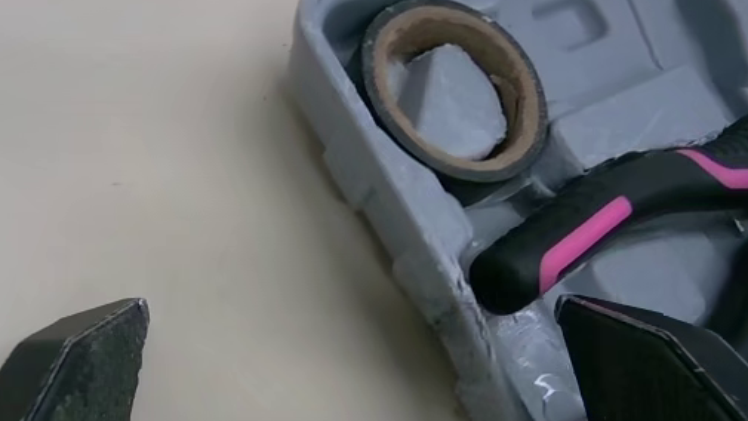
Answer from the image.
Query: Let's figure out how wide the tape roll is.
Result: about 4.1 cm
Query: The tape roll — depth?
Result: about 11.2 cm
